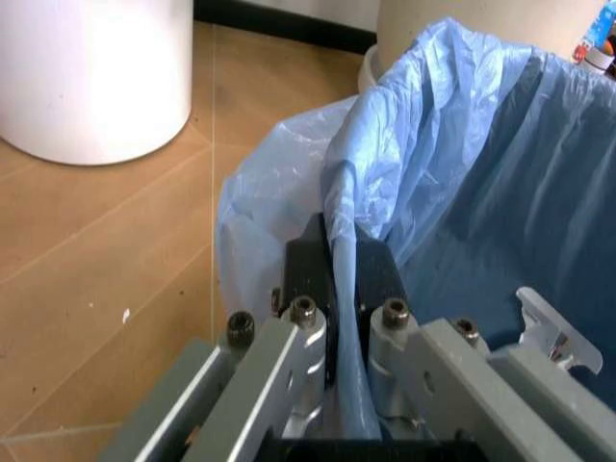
Prompt: Of the two, the spot at pixel (x=155, y=207) and the spot at pixel (x=168, y=397), which one is farther back? Tell me briefly.
Response: The spot at pixel (x=155, y=207) is the more distant one.

Prompt: What's the depth of the spot at pixel (x=510, y=210) in this frame, in millimeters? Tell me briefly.
Response: Around 203 mm.

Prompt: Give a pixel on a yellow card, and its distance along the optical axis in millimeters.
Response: I can't see the yellow card here.

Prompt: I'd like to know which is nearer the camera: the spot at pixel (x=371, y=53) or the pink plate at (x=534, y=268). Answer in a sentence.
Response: I don't see the pink plate anywhere in the frame.

Prompt: Range to the blue bag at (x=462, y=173), in millimeters? Tell me briefly.
Response: Somewhere near 175 mm.

